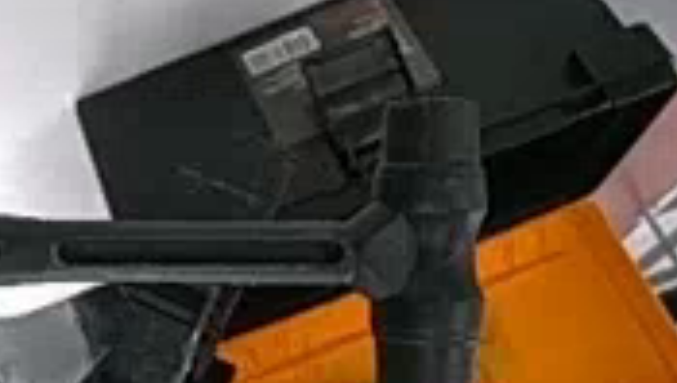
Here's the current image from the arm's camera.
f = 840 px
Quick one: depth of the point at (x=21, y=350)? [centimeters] 321.7 centimeters
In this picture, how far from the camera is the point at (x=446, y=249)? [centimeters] 18.9 centimeters
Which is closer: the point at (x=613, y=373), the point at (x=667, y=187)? The point at (x=613, y=373)
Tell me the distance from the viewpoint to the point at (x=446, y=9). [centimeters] 56.4 centimeters
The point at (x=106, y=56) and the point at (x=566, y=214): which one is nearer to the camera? The point at (x=106, y=56)
